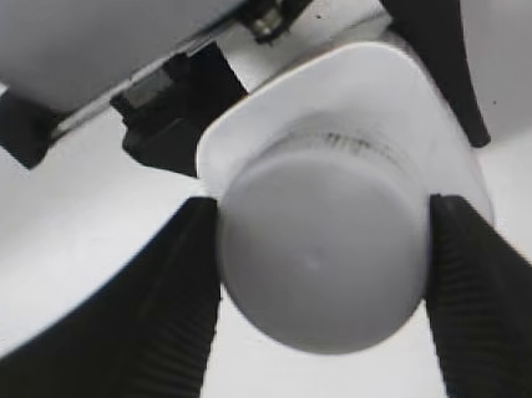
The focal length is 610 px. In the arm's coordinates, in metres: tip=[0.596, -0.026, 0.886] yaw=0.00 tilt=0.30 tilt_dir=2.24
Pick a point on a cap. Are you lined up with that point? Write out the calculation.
Cap: pixel (320, 258)
Spot straight below the gripper: (326, 243)
Offset right in the image ≈ 0.003 m
Offset up in the image ≈ 0.007 m (measured parallel to the ground, though from here the point appears below the landing spot)
Image right, in the arm's axes = (cos(yaw), sin(yaw)) = (cos(0.00), sin(0.00)) = (1.000, 0.000)
Image up, in the arm's axes = (-sin(yaw), cos(yaw)) = (0.000, 1.000)
Move = offset right · image right + offset up · image up = 0.003 · (1.000, 0.000) + 0.007 · (0.000, 1.000) = (0.003, 0.007) m
Goal = tip + move = (0.596, -0.026) + (0.003, 0.007) = (0.599, -0.019) m
Length of the move = √(0.003² + 0.007²) = 0.008 m
Lined up (within 0.02 m)? 0.008 < 0.02, so yes
